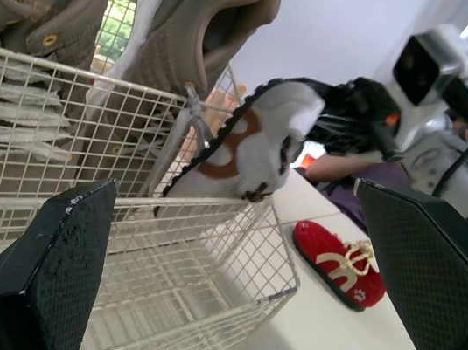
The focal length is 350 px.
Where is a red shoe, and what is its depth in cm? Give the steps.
Location: (343, 264)
Edge pixels: (321, 277), (362, 241)
Apparent size = √((362 − 321)² + (277 − 241)²) = 55 px
True size ≈ 8.0 cm
Distance from the camera = focal length × true size ÷ apparent size = 350 × 8.0 ÷ 55 = 50.9 cm
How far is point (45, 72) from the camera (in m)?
0.19
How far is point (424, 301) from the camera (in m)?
0.07
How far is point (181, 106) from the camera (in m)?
0.24
